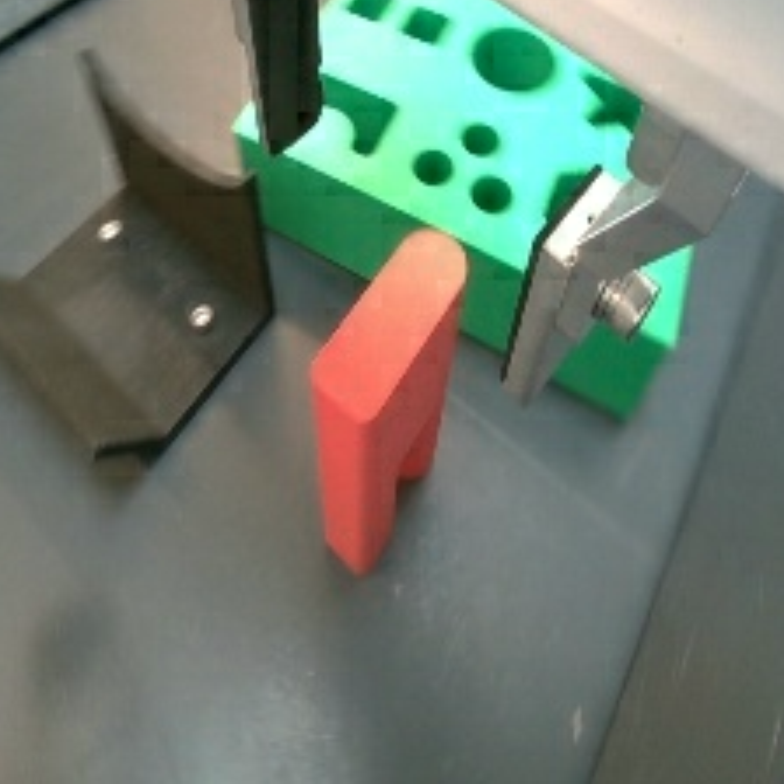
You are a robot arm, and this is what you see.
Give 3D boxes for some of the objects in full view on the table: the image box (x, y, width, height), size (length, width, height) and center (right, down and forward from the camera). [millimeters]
1. red plastic block: [312, 231, 154, 343], [63, 26, 100], [-1, 5, 214] mm

